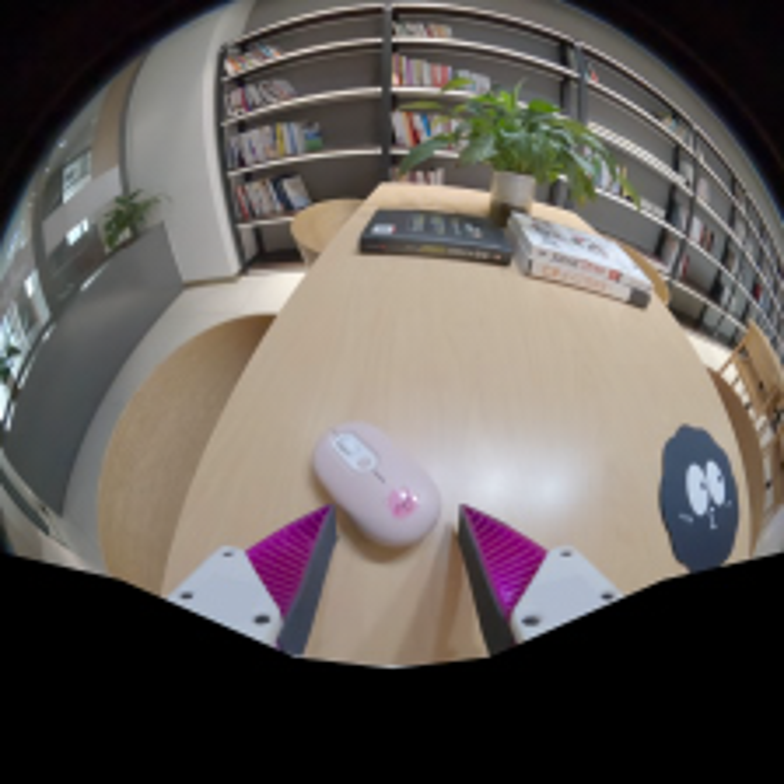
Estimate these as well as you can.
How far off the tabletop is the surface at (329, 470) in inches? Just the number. 1.0
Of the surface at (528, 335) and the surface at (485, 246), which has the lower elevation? surface at (528, 335)
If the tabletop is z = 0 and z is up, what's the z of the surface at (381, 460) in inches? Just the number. 1.3
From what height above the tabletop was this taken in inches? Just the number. 8.4
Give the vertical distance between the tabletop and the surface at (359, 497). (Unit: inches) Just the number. 1.3
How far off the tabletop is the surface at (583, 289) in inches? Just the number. 0.0
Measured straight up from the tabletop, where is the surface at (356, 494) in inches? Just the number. 1.3
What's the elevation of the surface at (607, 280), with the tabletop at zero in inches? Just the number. 1.2
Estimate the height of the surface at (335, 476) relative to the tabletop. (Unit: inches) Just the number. 1.1
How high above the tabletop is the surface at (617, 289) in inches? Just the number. 0.7
